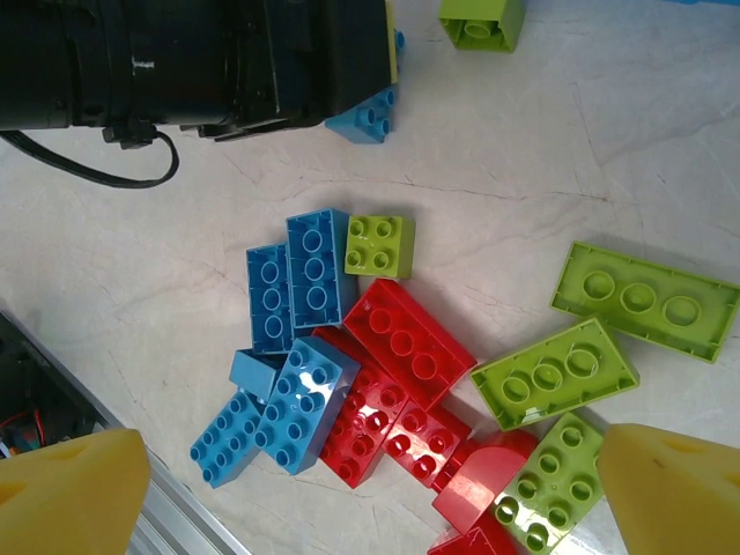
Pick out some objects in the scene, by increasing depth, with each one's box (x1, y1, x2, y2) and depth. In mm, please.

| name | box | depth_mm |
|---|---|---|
| green toy brick | [552, 242, 740, 362] | 181 |
| green toy brick | [472, 318, 639, 430] | 193 |
| red toy brick | [432, 430, 538, 534] | 194 |
| green toy brick | [491, 413, 604, 555] | 200 |
| red toy brick | [431, 438, 480, 493] | 211 |
| red toy brick | [383, 400, 471, 488] | 221 |
| blue toy brick | [254, 336, 360, 475] | 223 |
| red toy brick | [345, 279, 476, 410] | 230 |
| red toy brick | [313, 327, 408, 489] | 234 |
| green toy brick | [345, 216, 415, 279] | 239 |
| blue toy brick | [229, 349, 286, 400] | 256 |
| blue toy brick | [287, 208, 358, 330] | 256 |
| blue toy brick | [246, 243, 296, 354] | 269 |
| blue toy brick | [190, 390, 264, 488] | 282 |

